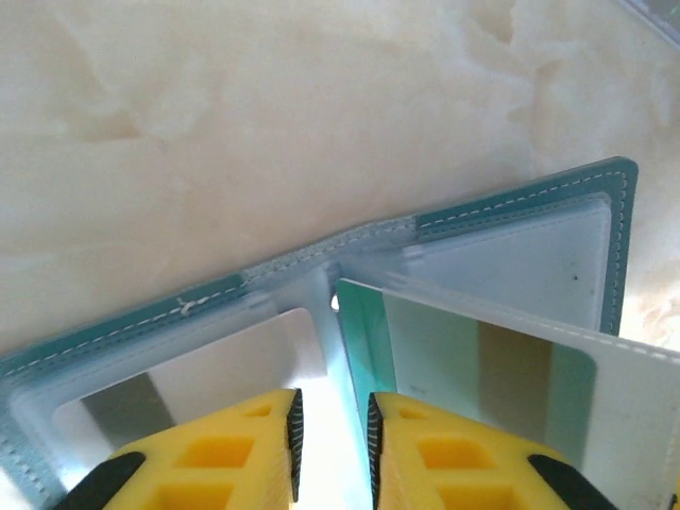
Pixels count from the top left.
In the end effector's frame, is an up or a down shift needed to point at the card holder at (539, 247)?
up

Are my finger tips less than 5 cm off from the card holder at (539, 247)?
no

